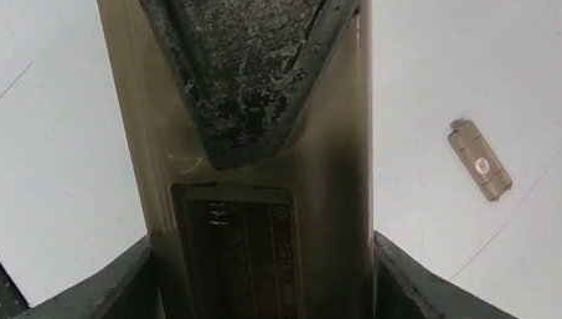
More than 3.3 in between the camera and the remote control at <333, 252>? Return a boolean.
True
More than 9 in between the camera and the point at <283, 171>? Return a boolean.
False
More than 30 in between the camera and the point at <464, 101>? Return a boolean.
False
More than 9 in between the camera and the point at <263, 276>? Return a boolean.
False
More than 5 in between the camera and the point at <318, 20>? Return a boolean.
False
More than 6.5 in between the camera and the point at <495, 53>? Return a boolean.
True
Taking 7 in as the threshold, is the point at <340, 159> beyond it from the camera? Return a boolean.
False
